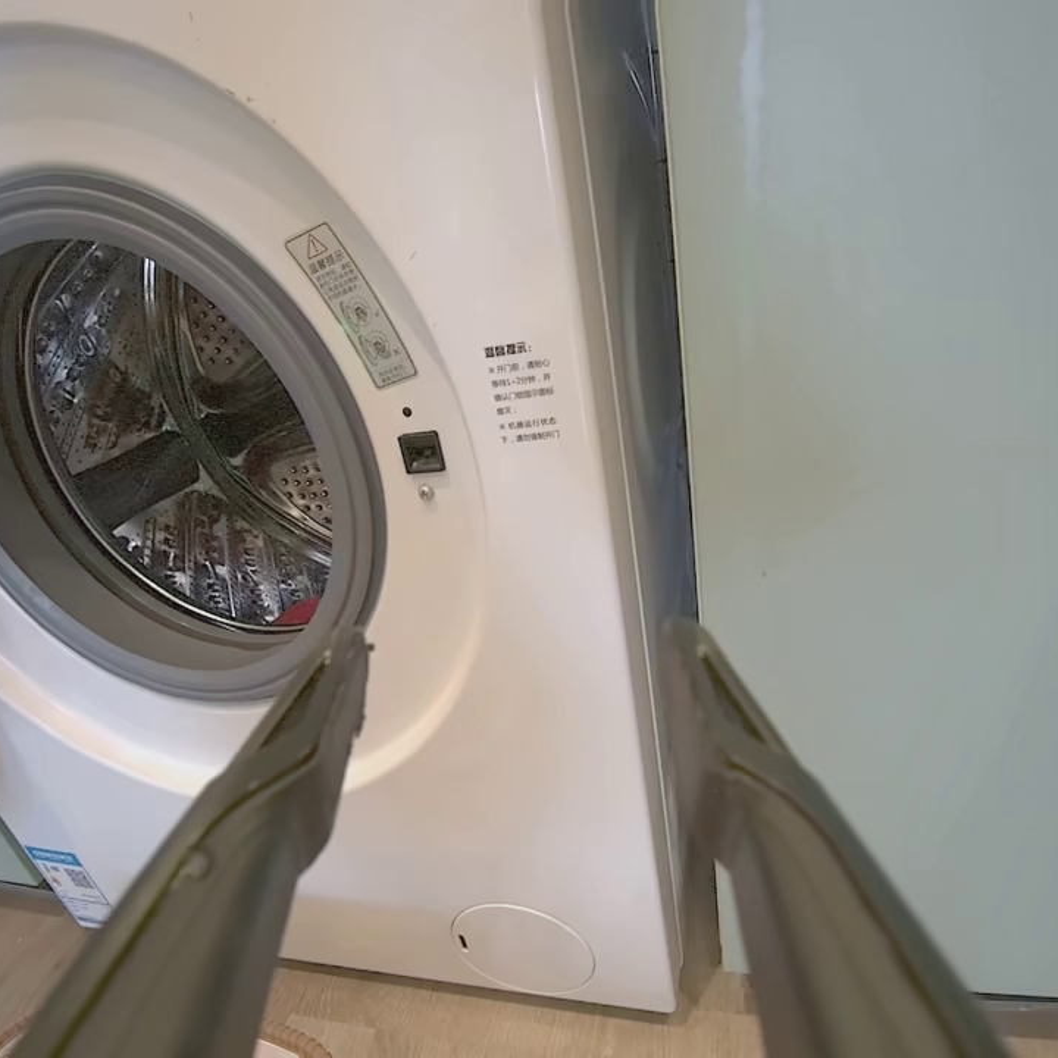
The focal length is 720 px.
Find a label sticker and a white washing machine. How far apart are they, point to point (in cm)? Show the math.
Label sticker: at (315, 247), depth ≈ 34.4 cm
White washing machine: at (387, 350), depth ≈ 35.9 cm
Offset in the image plane ≈ 5.6 cm
Depth offset = 35.9 - 34.4 = 1.5 cm
Total distance = sqrt(offset in the image plane^2 + depth offset^2) = sqrt(5.6^2 + 1.5^2) = 5.8 cm
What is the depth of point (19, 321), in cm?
49.0
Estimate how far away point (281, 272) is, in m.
0.353
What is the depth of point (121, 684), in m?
0.537
